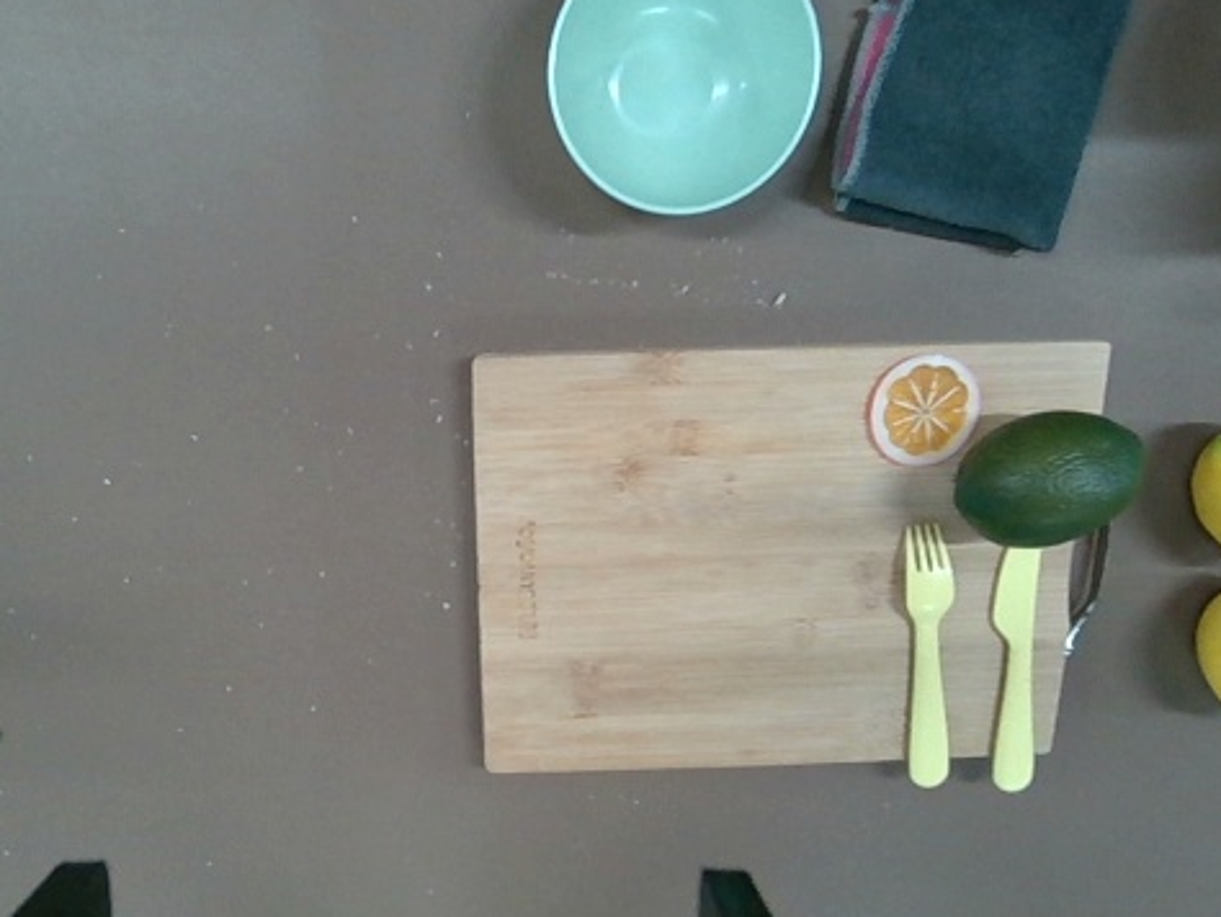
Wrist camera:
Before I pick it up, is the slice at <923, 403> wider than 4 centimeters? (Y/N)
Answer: Y
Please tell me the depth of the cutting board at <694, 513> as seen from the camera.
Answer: 53.0 centimeters or so.
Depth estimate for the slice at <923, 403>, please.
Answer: I'd estimate 50.9 centimeters.
